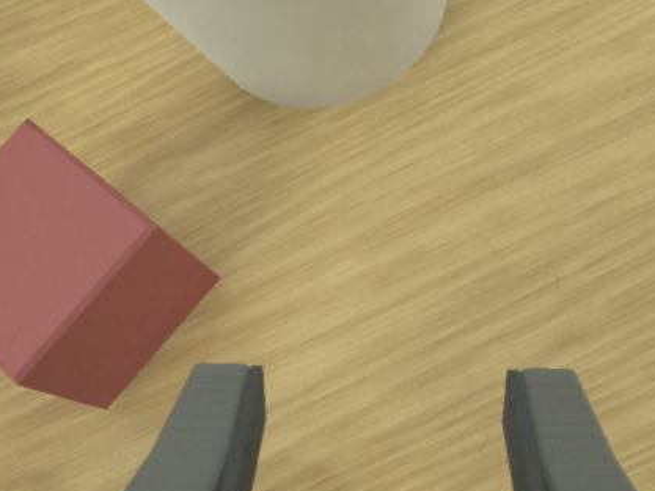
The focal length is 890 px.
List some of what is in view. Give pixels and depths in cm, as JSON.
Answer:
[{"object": "cube", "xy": [55, 272], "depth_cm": 17.1}]

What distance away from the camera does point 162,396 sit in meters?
0.199

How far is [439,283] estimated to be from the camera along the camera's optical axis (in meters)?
0.193

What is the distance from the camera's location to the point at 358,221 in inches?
7.94

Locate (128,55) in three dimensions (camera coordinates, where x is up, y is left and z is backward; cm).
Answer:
(4.7, 5.0, -22.8)

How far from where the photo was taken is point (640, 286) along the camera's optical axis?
184mm

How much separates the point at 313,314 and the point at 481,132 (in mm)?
56

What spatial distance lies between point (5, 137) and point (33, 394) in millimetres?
66

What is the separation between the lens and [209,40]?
179 millimetres

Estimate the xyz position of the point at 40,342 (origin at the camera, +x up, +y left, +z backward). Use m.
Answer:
(-0.018, 0.052, -0.167)

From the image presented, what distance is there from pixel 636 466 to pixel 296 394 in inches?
2.83

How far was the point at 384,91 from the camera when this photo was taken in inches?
8.27

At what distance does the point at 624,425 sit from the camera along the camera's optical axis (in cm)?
17.6

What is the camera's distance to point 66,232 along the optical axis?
173mm

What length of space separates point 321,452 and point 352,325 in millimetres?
28
